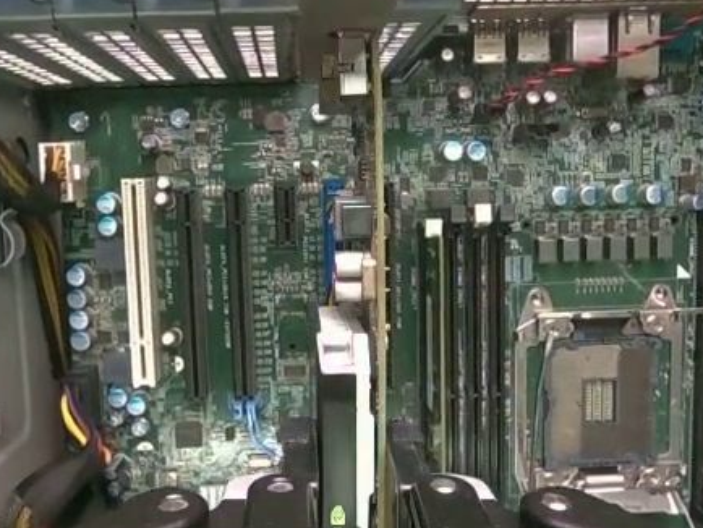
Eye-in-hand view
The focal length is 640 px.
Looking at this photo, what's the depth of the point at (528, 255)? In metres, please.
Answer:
0.281 metres.
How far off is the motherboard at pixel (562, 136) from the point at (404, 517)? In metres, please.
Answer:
0.208 metres.
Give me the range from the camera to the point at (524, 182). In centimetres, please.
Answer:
27.7 centimetres.
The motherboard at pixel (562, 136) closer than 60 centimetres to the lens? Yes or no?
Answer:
Yes.
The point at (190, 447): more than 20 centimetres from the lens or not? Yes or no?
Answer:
Yes.
